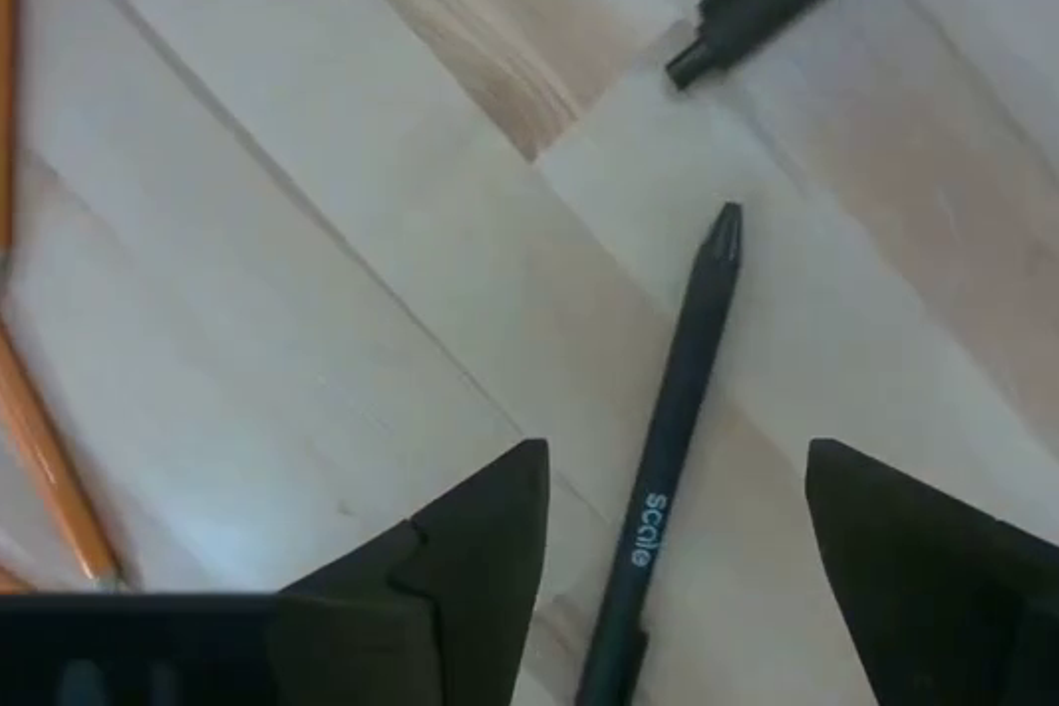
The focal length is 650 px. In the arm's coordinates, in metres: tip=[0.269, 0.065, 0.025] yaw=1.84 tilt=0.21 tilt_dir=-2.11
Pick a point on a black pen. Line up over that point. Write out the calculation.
Black pen: pixel (618, 645)
Going straight down, the gripper lands at: (692, 406)
Gap right in the picture ≈ -0.016 m
Gap up in the picture ≈ -0.060 m
Picture right, in the arm's axes = (cos(yaw), sin(yaw)) = (cos(1.84), sin(1.84)) = (-0.266, 0.964)
Picture up, in the arm's axes = (-sin(yaw), cos(yaw)) = (-0.964, -0.266)
Move = gap right × picture right + gap up × picture up = -0.016 × (-0.266, 0.964) + (-0.060) × (-0.964, -0.266) = (0.062, 0.001) m
Goal = tip + move = (0.269, 0.065) + (0.062, 0.001) = (0.331, 0.066) m
Length of the move = √(0.062² + 0.001²) = 0.062 m
Already lined up (within 0.02 m)? 0.062 ≥ 0.02, so no
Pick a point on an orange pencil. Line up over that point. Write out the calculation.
Orange pencil: pixel (30, 430)
Going straight down, the gripper lands at: (692, 406)
Gap right in the picture ≈ -0.169 m
Gap up in the picture ≈ -0.014 m
Picture right, in the arm's axes = (cos(yaw), sin(yaw)) = (cos(1.84), sin(1.84)) = (-0.266, 0.964)
Picture up, in the arm's axes = (-sin(yaw), cos(yaw)) = (-0.964, -0.266)
Move = gap right × picture right + gap up × picture up = -0.169 × (-0.266, 0.964) + (-0.014) × (-0.964, -0.266) = (0.058, -0.159) m
Goal = tip + move = (0.269, 0.065) + (0.058, -0.159) = (0.327, -0.094) m
Length of the move = √(0.058² + (-0.159)²) = 0.169 m
Already lined up (within 0.02 m)? 0.169 ≥ 0.02, so no
